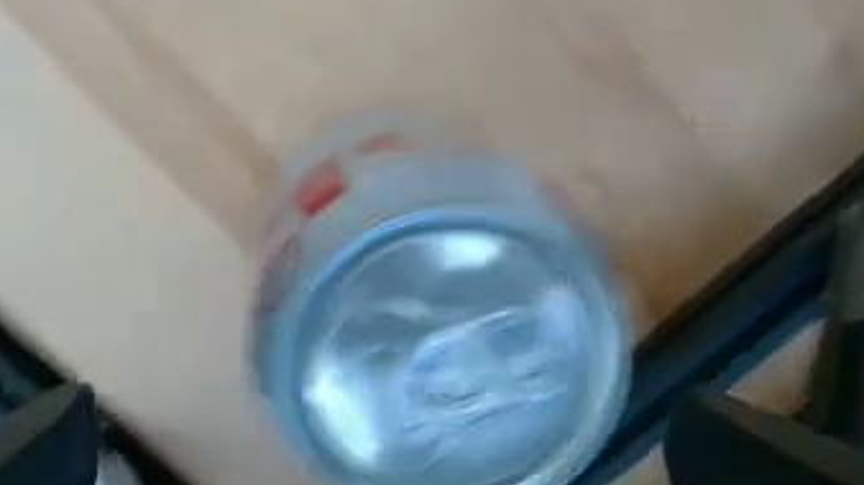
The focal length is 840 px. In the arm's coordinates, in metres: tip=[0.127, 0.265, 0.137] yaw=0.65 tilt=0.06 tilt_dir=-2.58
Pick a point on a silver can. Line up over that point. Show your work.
Silver can: pixel (438, 353)
Spot straight below the gripper: (395, 347)
Gap right in the image ≈ 0.007 m
Gap up in the image ≈ 0.000 m
Image right, in the arm's axes = (cos(yaw), sin(yaw)) = (cos(0.65), sin(0.65)) = (0.796, 0.605)
Image up, in the arm's axes = (-sin(yaw), cos(yaw)) = (-0.605, 0.796)
Move = gap right × image right + gap up × image up = 0.007 × (0.796, 0.605) + 0.000 × (-0.605, 0.796) = (0.006, 0.004) m
Goal = tip + move = (0.127, 0.265) + (0.006, 0.004) = (0.133, 0.269) m
Distance to move = √(0.006² + 0.004²) = 0.007 m
Lined up already (within 0.02 m)? 0.007 < 0.02, so yes
